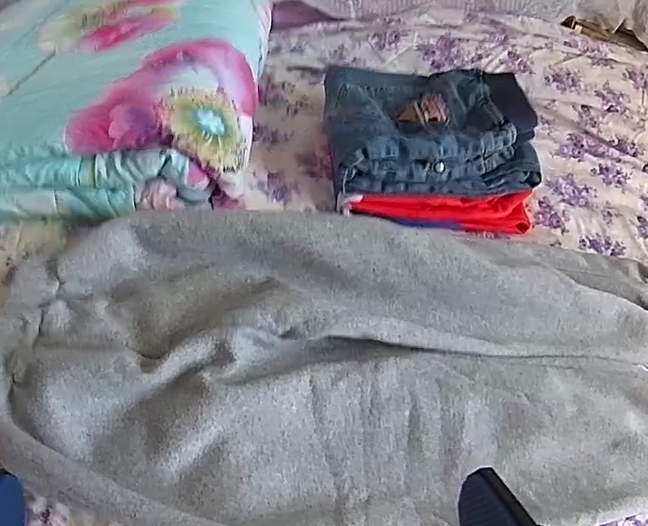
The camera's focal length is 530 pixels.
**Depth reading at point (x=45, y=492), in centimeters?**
29.9

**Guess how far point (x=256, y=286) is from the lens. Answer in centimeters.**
42.0

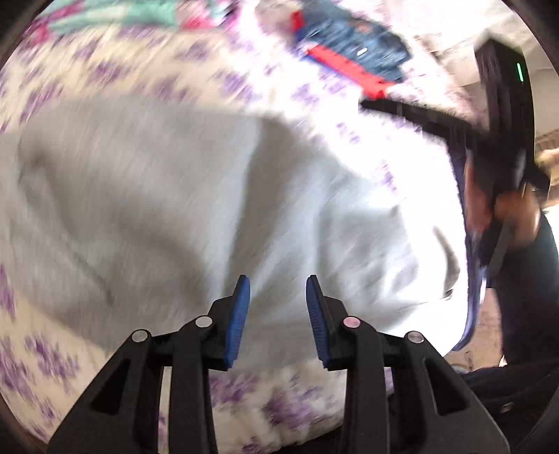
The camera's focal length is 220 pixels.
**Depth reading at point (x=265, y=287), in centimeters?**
17.7

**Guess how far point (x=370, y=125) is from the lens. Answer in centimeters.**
31.3

